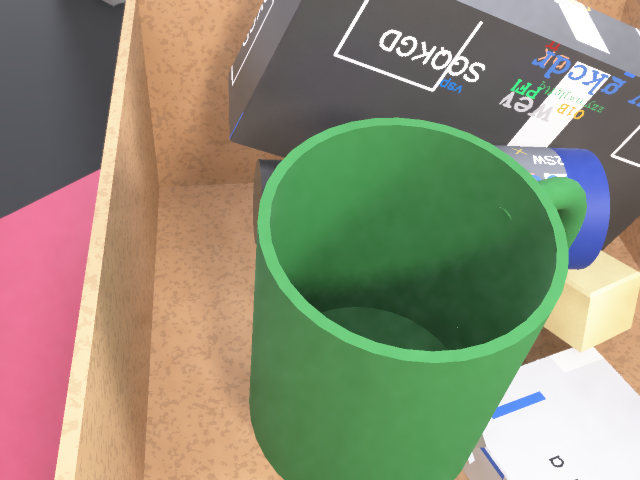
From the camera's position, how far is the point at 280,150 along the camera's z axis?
0.319 meters

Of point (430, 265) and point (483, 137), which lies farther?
point (483, 137)

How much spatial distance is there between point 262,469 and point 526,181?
171mm

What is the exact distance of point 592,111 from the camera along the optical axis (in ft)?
1.043

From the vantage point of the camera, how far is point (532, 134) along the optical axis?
0.324 m

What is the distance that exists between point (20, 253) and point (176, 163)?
0.318ft

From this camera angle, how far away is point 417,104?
308mm

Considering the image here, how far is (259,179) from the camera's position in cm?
28.0

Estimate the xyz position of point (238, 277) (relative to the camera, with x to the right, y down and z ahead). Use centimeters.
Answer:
(-4.1, 1.9, 41.3)

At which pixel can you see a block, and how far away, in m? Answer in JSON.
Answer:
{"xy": [595, 303], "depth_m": 0.330}

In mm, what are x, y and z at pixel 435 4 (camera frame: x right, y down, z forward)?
(39, -80, 276)

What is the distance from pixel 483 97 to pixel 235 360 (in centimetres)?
16.0

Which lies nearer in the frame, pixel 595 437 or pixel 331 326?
pixel 331 326

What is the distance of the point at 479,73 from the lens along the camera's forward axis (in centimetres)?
29.9

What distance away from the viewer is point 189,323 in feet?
1.269

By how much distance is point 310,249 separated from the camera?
10.25 inches

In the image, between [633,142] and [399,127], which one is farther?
[633,142]

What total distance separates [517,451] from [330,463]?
10.2 cm
